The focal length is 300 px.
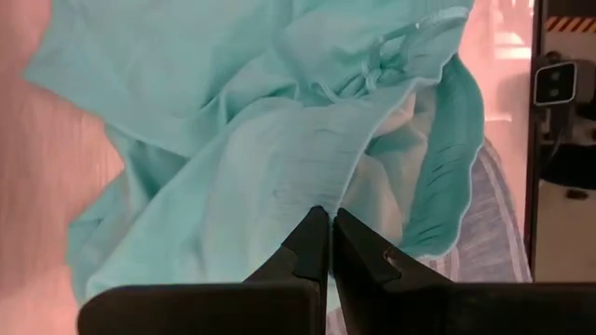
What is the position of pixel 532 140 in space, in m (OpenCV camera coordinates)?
(0.287, -0.038, 0.370)

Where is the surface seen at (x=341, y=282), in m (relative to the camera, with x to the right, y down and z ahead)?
(0.012, 0.033, 0.088)

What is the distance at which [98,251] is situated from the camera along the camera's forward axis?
0.281 m

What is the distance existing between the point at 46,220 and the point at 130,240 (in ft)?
0.271

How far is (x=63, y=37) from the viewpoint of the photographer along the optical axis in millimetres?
275

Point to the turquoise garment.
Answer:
(233, 130)

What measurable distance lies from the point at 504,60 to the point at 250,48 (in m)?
0.308

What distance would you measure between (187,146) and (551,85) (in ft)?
1.356

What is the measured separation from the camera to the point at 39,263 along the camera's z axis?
0.919ft

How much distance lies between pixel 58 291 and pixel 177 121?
0.198 metres

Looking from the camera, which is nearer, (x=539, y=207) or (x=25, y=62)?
(x=25, y=62)

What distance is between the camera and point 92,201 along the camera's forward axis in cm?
28.6

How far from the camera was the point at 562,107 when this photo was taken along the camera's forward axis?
1.111 feet

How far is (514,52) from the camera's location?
0.369 metres

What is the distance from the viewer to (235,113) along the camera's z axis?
11.23 inches

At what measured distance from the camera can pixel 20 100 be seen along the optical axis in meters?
0.271
